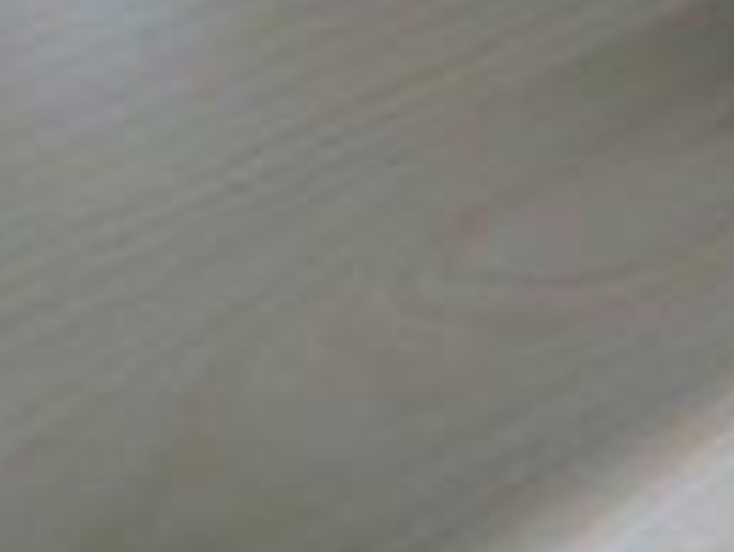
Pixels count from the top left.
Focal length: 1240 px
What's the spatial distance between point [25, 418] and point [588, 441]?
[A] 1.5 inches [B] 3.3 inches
[B] 3.3 inches
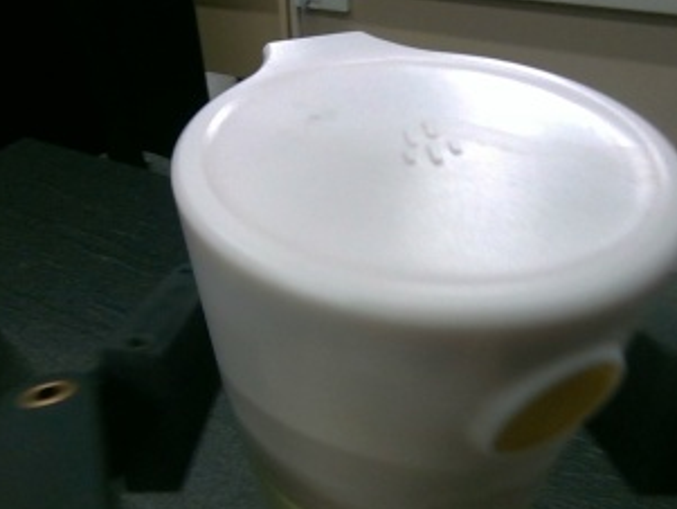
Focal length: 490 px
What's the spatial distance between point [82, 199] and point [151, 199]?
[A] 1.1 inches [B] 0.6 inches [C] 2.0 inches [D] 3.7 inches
[D] 3.7 inches
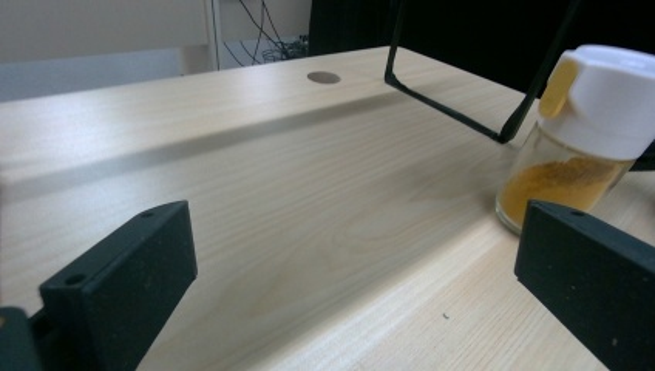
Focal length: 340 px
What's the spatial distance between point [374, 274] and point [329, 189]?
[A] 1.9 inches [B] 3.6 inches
[B] 3.6 inches
